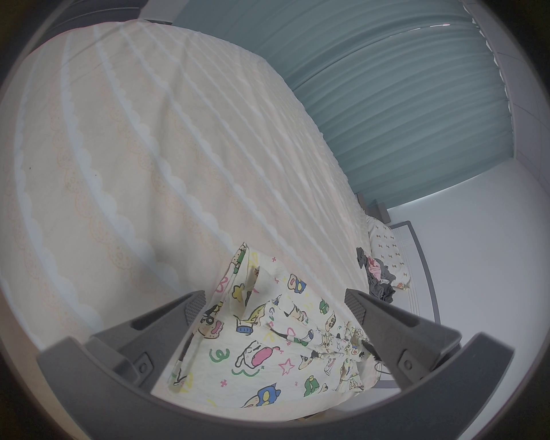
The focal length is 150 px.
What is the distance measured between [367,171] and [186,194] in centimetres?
170.6

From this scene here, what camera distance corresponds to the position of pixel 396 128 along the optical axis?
98.0 cm

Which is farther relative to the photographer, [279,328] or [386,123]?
[386,123]

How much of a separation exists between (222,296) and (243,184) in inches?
6.50

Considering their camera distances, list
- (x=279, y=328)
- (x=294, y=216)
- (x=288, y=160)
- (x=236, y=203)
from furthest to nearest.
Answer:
(x=288, y=160) → (x=294, y=216) → (x=236, y=203) → (x=279, y=328)

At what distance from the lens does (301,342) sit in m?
0.191

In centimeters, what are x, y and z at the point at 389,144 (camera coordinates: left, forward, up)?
(-110.8, 110.6, 72.9)

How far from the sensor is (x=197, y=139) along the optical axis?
0.612ft

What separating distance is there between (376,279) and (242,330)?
91.7cm

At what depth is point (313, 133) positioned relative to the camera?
2.629ft

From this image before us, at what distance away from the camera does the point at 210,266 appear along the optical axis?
15.2cm

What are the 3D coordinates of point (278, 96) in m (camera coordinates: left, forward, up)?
(-0.024, 0.573, 0.580)

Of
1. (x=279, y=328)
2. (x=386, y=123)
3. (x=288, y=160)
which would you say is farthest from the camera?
(x=386, y=123)

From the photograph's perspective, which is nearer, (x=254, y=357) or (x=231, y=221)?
(x=254, y=357)

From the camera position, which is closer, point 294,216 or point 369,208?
point 294,216

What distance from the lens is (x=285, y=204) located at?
306 millimetres

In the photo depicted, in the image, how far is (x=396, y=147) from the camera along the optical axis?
3.594 feet

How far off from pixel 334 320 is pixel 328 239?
0.226 metres

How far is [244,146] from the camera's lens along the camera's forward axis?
0.265 metres

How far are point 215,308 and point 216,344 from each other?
37 millimetres

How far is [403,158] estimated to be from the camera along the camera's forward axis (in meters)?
1.135

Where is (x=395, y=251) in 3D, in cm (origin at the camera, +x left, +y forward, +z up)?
(-106.3, 106.3, -28.0)

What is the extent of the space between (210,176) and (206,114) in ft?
0.431
